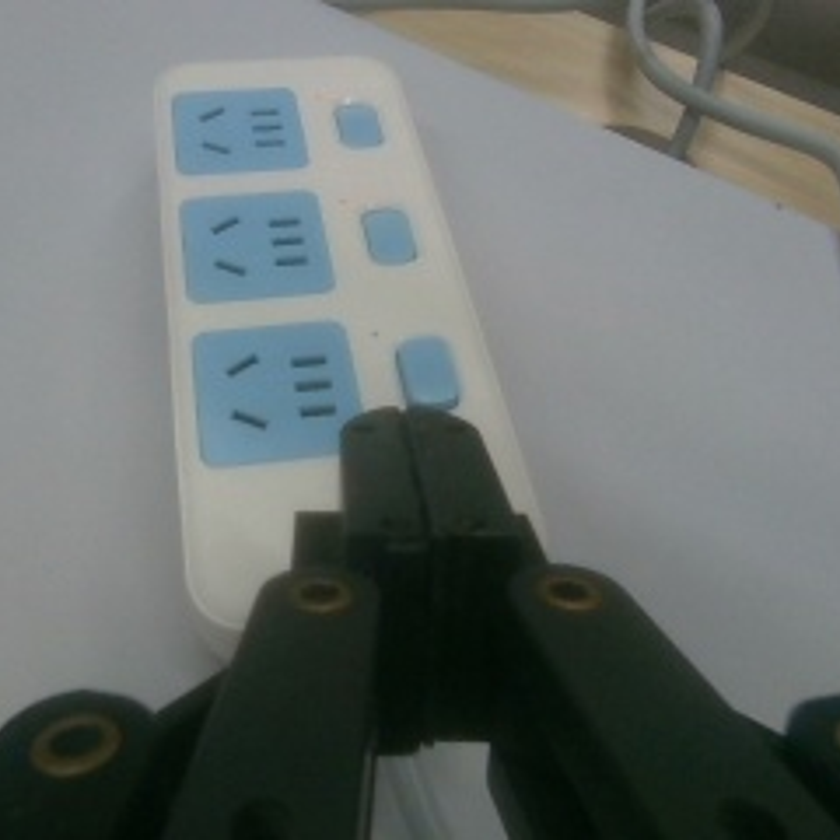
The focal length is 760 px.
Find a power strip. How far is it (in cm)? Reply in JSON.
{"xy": [316, 295], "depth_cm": 17.6}
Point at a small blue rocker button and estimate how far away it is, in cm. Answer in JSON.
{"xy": [425, 362], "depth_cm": 16.7}
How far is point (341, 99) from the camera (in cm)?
21.4
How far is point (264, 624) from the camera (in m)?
0.07
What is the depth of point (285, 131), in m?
0.20
